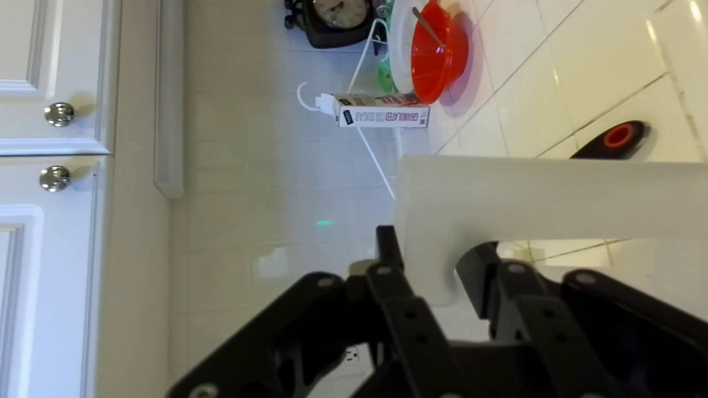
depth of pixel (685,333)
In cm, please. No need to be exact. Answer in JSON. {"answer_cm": 10}
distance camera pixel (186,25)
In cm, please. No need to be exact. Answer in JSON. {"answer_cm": 89}
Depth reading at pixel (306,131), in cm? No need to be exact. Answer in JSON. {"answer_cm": 89}
